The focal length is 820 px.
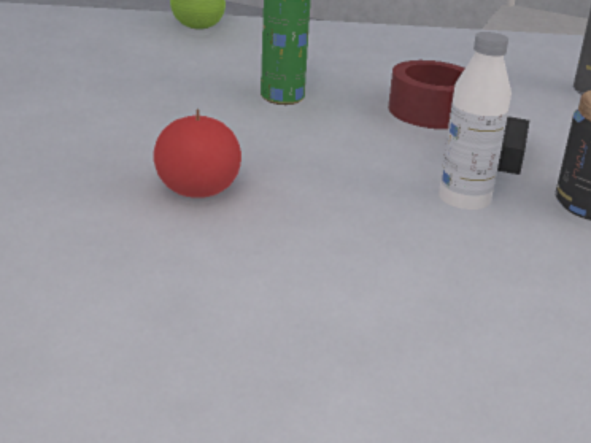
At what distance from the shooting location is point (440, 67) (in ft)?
3.273

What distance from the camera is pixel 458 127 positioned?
0.744 metres

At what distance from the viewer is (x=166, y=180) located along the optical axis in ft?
2.433

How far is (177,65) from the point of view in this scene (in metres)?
1.069

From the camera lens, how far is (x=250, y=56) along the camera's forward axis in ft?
3.680

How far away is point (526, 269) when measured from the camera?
2.254 ft

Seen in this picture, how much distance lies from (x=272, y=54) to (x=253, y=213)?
271 mm

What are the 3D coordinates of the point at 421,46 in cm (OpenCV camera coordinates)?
(19.0, -26.4, 121.5)

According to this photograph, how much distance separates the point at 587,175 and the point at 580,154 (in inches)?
0.81

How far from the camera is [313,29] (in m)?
1.252

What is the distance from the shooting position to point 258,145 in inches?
34.42

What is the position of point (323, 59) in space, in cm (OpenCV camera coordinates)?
(3.9, -22.5, 113.2)

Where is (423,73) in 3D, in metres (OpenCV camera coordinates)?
(0.159, -0.184, 1.003)

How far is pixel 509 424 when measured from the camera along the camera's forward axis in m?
0.522
